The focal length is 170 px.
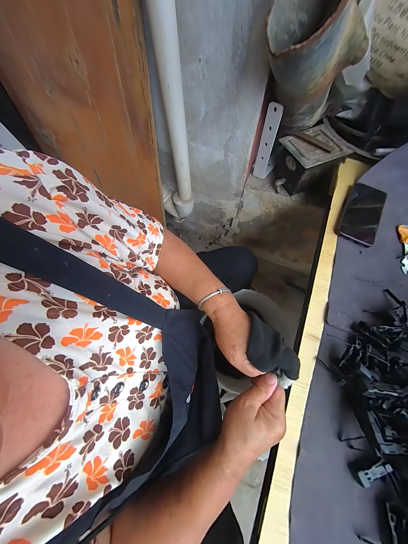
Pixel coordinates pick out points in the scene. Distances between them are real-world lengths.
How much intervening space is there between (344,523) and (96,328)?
412mm

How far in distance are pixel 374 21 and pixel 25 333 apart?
26.58 inches

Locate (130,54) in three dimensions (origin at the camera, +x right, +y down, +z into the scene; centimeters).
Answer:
(-14.3, -42.0, 33.2)

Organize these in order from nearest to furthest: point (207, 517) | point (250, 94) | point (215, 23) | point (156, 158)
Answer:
point (207, 517) → point (215, 23) → point (250, 94) → point (156, 158)

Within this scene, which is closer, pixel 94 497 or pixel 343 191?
pixel 94 497

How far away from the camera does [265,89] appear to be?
35.4 cm

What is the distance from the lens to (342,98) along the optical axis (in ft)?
1.492

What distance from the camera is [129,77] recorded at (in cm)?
36.4

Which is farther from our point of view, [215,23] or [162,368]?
[215,23]

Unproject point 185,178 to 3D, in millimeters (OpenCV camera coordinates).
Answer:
(-62, -320, 588)

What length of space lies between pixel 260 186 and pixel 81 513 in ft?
2.285

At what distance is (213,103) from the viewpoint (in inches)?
15.60

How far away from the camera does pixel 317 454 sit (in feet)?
0.829

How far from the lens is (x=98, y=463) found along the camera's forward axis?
0.561 feet

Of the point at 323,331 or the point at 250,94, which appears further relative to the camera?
the point at 250,94

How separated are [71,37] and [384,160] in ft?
2.489

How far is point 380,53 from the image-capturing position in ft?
1.104

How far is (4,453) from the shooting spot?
0.118 meters

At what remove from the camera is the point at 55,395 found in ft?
0.480

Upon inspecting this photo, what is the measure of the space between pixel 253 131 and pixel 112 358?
54.8 cm

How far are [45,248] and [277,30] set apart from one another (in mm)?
421

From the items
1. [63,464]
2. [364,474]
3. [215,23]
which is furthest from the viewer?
[215,23]

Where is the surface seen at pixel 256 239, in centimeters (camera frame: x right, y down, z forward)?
(24.1, -14.9, 79.8)
